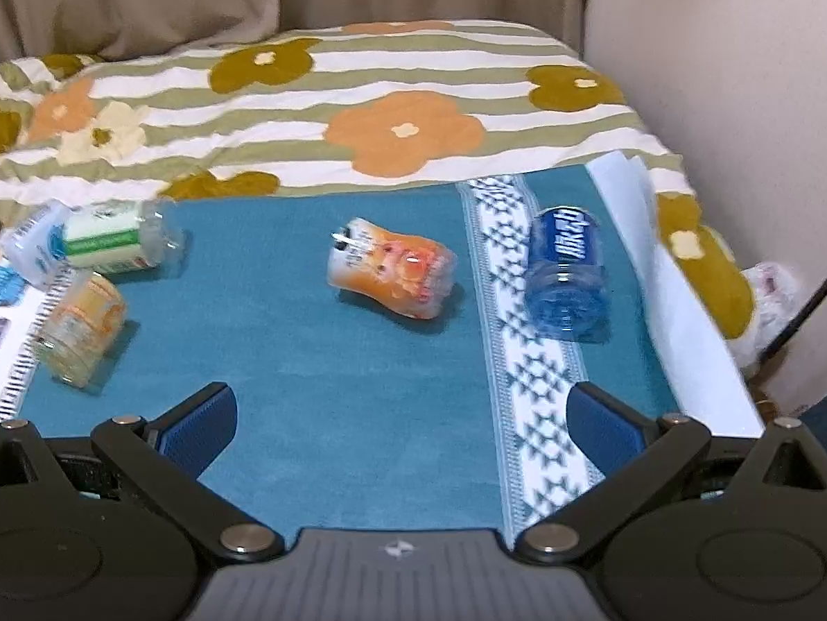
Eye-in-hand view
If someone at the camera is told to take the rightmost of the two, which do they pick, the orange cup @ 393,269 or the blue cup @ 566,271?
the blue cup
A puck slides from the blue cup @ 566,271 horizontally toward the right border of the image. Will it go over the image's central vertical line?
no
